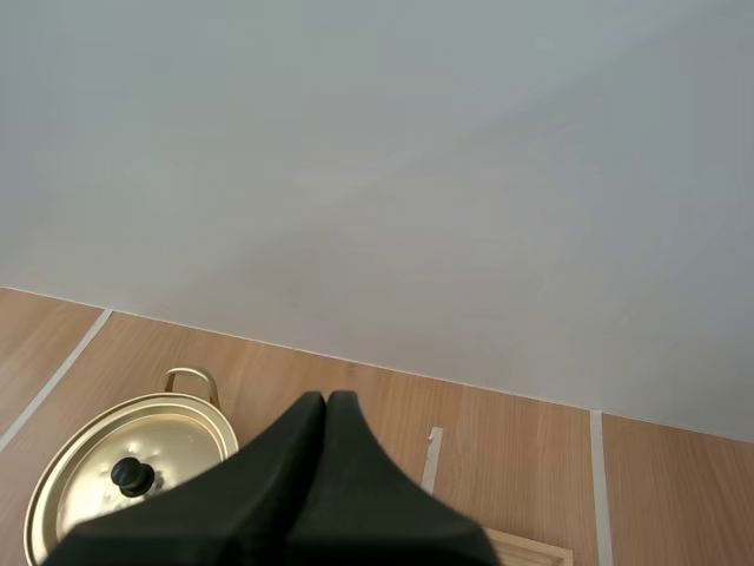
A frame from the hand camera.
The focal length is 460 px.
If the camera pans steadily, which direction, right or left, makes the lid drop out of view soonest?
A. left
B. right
B

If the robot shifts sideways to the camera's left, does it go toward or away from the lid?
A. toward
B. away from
A

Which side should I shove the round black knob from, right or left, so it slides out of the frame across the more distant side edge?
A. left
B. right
A

